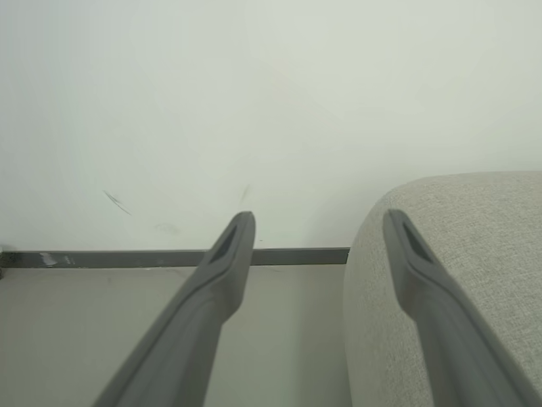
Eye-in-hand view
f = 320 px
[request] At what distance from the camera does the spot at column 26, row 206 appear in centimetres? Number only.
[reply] 71.7
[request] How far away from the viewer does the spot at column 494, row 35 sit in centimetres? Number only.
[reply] 46.3
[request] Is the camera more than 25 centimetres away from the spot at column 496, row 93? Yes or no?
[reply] yes
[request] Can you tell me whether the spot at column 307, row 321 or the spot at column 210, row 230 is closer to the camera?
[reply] spot at column 307, row 321
